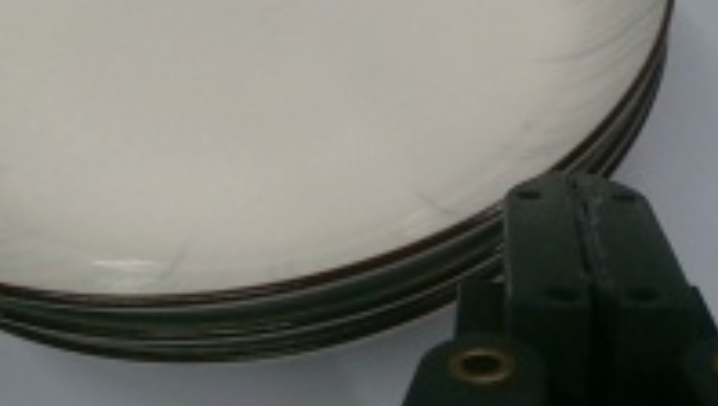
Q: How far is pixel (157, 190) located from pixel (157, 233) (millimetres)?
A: ~12 millimeters
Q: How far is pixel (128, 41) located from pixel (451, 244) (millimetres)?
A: ~125 millimeters
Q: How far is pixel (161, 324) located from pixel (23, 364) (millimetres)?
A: ~57 millimeters
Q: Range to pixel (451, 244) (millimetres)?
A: ~115 millimeters
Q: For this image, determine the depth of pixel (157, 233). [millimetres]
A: ~174 millimeters
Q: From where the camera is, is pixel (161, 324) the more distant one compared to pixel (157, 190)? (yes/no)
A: no
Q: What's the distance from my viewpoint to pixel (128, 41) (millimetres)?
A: ~209 millimeters
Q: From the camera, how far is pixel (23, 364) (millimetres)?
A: ~171 millimeters
